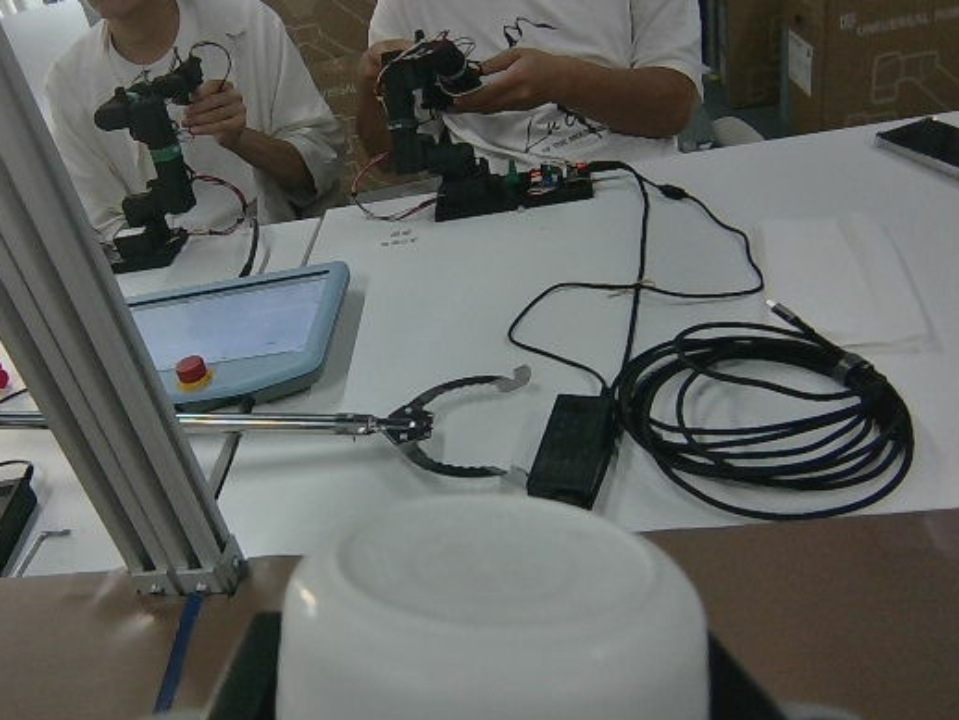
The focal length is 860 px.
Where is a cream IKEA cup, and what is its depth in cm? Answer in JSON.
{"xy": [480, 637], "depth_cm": 10.0}
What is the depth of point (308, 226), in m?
1.161
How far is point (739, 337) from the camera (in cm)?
75.3
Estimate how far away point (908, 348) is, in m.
0.715
